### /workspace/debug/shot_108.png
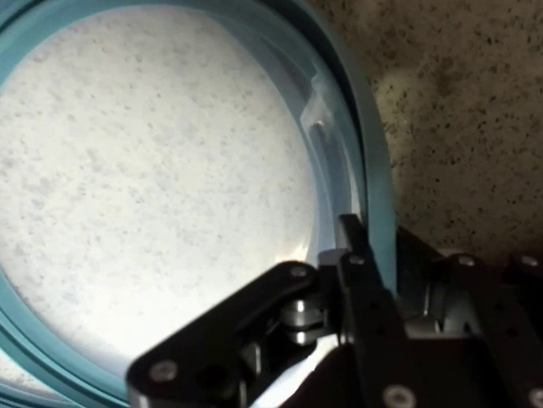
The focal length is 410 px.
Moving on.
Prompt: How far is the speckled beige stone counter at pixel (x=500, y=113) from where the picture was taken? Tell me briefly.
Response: Roughly 21.8 cm from the viewpoint.

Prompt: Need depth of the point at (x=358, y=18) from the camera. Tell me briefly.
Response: Somewhere near 20.3 cm.

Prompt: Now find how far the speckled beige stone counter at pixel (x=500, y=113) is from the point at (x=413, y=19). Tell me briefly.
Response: 7.1 cm

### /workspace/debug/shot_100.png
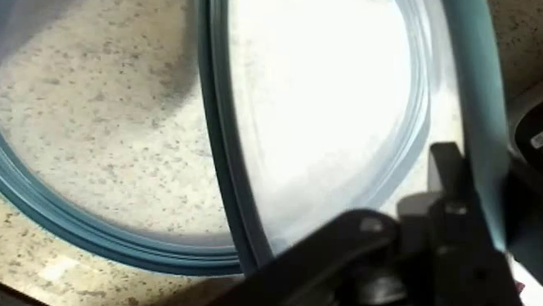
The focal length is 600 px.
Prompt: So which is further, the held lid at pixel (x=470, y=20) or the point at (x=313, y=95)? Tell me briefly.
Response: I'd go with the point at (x=313, y=95).

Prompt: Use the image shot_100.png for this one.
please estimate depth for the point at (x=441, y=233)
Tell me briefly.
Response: About 11.5 cm from the camera.

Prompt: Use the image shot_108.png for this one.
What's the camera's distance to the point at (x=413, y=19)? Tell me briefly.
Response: Its depth is about 20.2 cm.

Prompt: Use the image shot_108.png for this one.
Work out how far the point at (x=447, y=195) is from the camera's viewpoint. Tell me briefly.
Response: Depth: 23.6 cm.

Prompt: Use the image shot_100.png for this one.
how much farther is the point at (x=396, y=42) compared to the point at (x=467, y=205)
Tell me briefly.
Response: 24.5 cm more distance.

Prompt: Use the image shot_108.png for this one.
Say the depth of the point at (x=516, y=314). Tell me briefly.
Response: Roughly 9.2 cm.

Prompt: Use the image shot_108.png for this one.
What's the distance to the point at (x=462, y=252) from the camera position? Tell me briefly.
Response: Somewhere near 24.9 cm.

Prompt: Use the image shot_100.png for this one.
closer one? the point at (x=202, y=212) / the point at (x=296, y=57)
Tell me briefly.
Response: The point at (x=296, y=57), by the look of it.

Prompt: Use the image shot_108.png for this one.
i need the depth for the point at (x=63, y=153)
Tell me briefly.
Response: 22.9 cm or so.

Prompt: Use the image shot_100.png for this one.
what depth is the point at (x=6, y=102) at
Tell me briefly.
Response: Roughly 39.9 cm.

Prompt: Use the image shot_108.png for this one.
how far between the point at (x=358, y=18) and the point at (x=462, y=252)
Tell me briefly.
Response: Close to 14.9 cm.

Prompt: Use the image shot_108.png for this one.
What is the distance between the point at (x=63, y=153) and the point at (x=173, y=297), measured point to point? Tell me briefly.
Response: It's about 10.4 cm.

